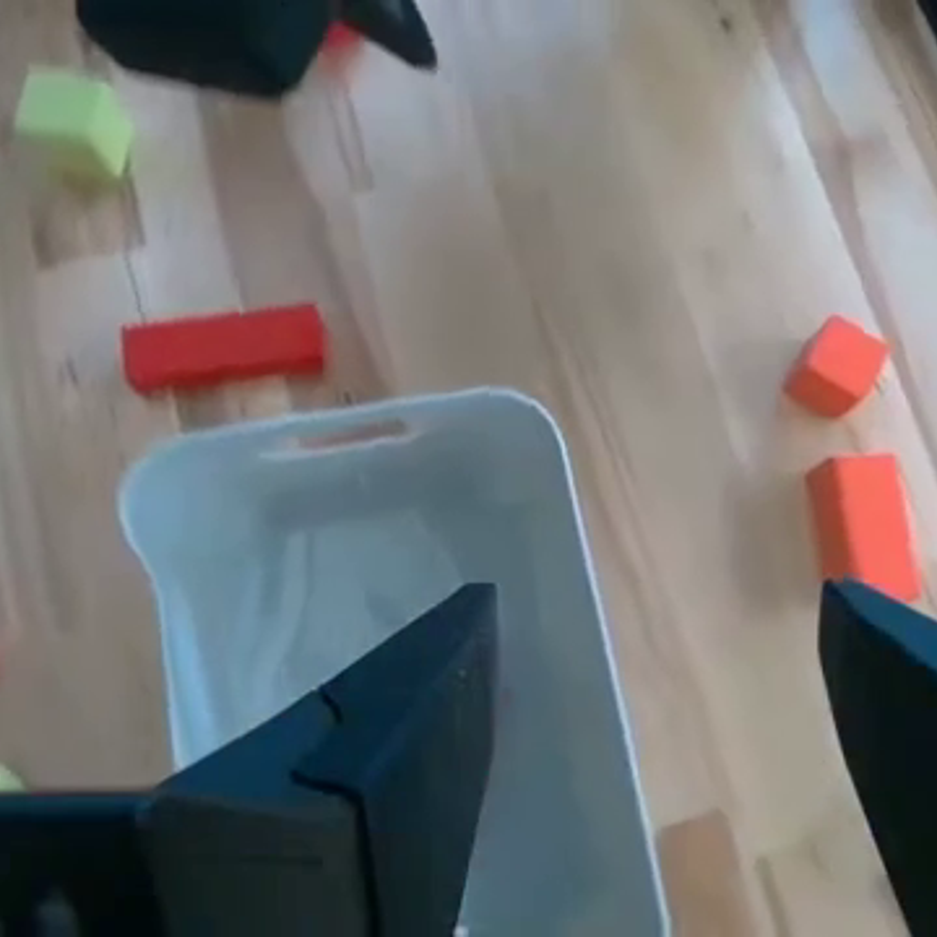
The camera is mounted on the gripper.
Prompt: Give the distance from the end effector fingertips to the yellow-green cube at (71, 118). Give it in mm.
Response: 354

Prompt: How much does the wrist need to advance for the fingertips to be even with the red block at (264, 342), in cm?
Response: 24.1

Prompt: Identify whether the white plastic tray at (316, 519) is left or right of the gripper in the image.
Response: left

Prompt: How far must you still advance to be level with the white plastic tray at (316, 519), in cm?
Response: 20.9

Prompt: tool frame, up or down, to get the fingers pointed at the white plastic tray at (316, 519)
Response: down

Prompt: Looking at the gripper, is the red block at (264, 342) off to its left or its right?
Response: left

